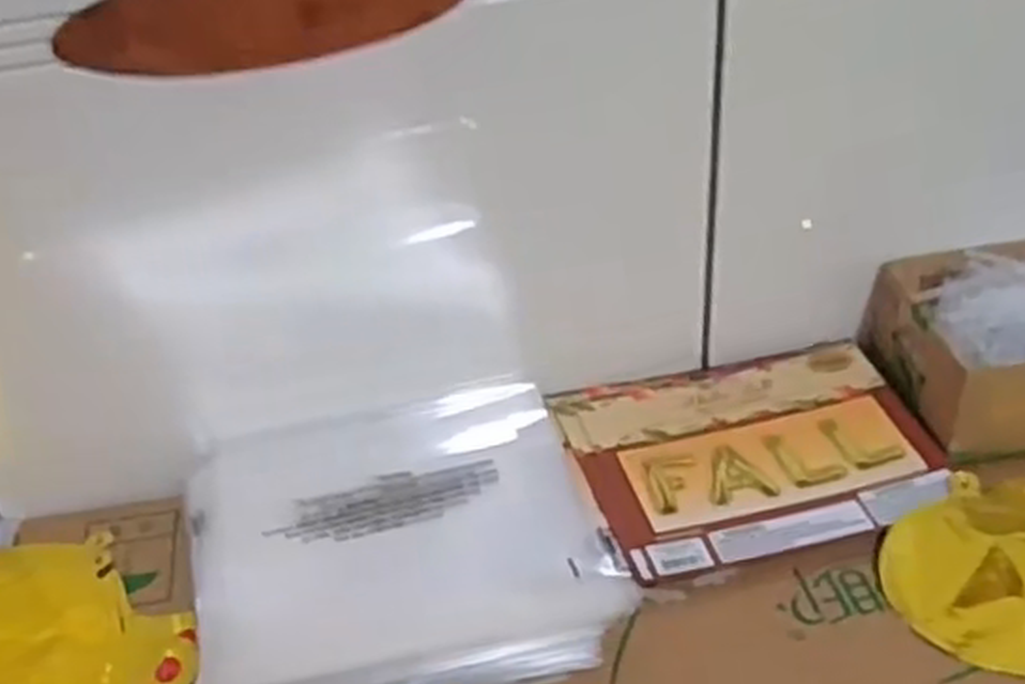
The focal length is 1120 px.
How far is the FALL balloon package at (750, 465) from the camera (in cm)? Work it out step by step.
Endpoints: (588, 497), (914, 416)
True size ≈ 20.2 cm
Size in pixels = sqrt((914 - 588)^2 + (497 - 416)^2) = 336 px
Distance from the camera = focal length * true size / size in pixels = 1120 * 20.2 / 336 = 67.3 cm
